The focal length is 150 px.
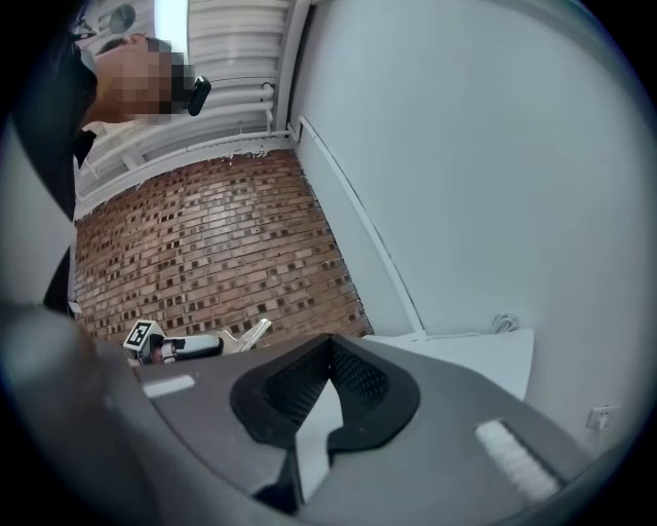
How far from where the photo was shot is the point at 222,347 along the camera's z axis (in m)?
0.21

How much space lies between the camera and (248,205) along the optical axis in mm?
983

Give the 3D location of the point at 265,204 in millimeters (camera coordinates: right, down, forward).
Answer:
(-474, -382, 1022)

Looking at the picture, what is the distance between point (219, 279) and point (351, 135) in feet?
3.37

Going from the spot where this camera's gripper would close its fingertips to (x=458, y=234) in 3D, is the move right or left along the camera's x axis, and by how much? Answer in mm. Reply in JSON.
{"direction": "right", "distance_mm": 355}

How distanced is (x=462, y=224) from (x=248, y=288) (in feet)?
3.21

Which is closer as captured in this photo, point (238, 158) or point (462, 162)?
point (462, 162)

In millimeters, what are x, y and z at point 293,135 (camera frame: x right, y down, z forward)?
(-356, -1135, 1182)

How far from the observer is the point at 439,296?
45.3cm

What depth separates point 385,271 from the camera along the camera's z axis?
0.67 meters

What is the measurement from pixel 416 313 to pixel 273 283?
0.74 m

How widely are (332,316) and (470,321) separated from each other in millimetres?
689

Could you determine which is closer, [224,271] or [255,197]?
[224,271]

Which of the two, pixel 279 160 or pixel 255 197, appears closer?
pixel 255 197

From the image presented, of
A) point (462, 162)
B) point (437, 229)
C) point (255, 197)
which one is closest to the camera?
point (462, 162)

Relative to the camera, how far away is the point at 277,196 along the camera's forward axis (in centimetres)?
107.5

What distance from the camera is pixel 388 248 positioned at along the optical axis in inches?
24.57

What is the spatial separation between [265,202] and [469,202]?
3.704 feet

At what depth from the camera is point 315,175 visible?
42.04 inches

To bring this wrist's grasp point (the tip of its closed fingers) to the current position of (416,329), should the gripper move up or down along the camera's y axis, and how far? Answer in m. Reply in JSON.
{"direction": "down", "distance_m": 0.230}

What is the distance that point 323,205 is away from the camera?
3.580ft

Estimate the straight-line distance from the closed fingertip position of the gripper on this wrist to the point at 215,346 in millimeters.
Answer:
229

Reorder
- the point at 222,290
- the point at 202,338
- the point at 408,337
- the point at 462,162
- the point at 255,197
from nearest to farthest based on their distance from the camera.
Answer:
the point at 202,338 → the point at 462,162 → the point at 408,337 → the point at 222,290 → the point at 255,197

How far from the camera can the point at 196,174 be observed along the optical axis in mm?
949

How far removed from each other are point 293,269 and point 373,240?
1.668 ft

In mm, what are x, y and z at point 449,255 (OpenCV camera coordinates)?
(347, -10, 395)

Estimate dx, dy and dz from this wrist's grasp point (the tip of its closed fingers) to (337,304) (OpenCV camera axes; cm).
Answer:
(4.0, 22.7, 81.2)
